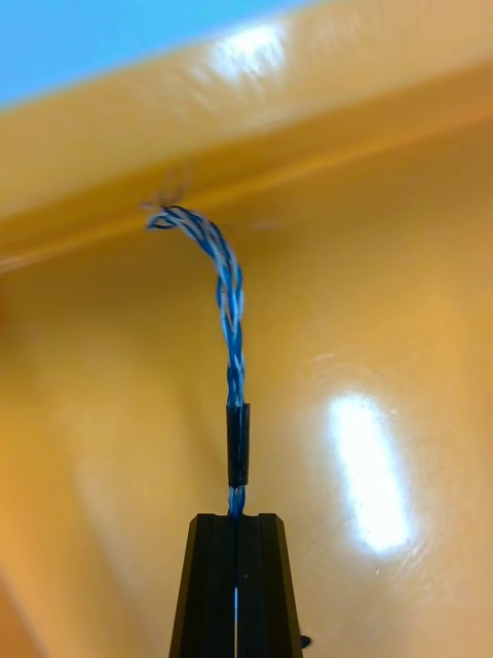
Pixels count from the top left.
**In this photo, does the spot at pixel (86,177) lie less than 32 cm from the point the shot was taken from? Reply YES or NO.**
YES

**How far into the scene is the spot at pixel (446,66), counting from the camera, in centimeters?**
12.4

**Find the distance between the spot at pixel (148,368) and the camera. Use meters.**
0.146

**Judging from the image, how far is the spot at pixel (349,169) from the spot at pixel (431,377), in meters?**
0.080

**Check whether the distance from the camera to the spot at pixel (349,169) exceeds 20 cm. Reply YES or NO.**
NO

